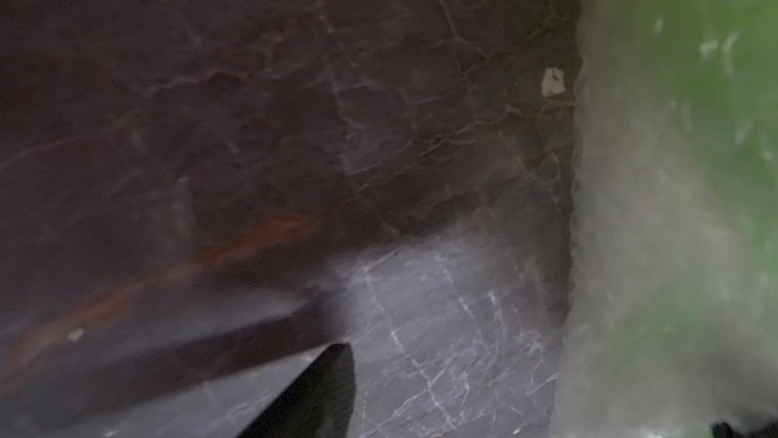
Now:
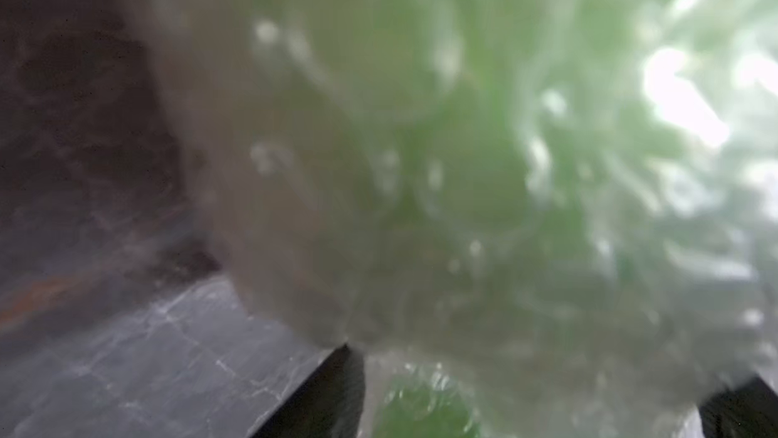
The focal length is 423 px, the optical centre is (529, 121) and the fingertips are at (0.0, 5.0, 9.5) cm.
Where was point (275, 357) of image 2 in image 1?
[439, 340]
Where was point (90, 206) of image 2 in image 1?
[342, 148]
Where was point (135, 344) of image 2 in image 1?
[333, 297]
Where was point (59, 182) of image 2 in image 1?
[326, 118]
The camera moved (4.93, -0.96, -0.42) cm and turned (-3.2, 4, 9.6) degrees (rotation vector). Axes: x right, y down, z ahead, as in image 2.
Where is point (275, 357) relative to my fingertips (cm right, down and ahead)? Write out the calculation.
In image 1: (439, 340)
Lens distortion: small
Without the rotation = (439, 340) rotated by (3.2, -4, -9.6) degrees = (446, 328)
Shift in x = 446 - 275 = 171 px
Pixels from centre = 446 - 529 = -83 px
Depth = (focal length * move right - pixels from centre * move ahead) / shift = (423 * 4.93 - (-83) * (-0.42)) / 171 = (2085.39 - 34.86) / 171 = 2050.53 / 171 = 12.0 cm
Right of the camera ≈ -7.2 cm
Down from the camera ≈ 6.3 cm
From the fingertips = (right, down, depth) - fingertips = (-7.2, 6.3, 12.0) - (0.0, 5.0, 9.5) = (-7.2, 1.3, 2.5) cm
Is that point where the fingertips would close? no
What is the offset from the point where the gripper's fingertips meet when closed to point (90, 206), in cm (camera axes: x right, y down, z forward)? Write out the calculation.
In image 1: (342, 148)
Lens distortion: small
Without the rotation = (342, 148) rotated by (3.2, -4, -9.6) degrees = (312, 159)
Shift in x = 312 - 90 = 222 px
Pixels from centre = 312 - 529 = -217 px
Depth = (focal length * move right - pixels from centre * move ahead) / shift = (423 * 4.93 - (-217) * (-0.42)) / 222 = (2085.39 - 91.14) / 222 = 1994.25 / 222 = 9.0 cm
Right of the camera = (x - centre x) * depth / focal length = (90 - 529) * 9.0 / 423 = -9.3 cm
Down from the camera = (y - centre y) * depth / focal length = (206 - 121) * 9.0 / 423 = 1.8 cm
From the fingertips = (right, down, depth) - fingertips = (-9.3, 1.8, 9.0) - (0.0, 5.0, 9.5) = (-9.3, -3.2, -0.5) cm
Is that point where the fingertips would close? no
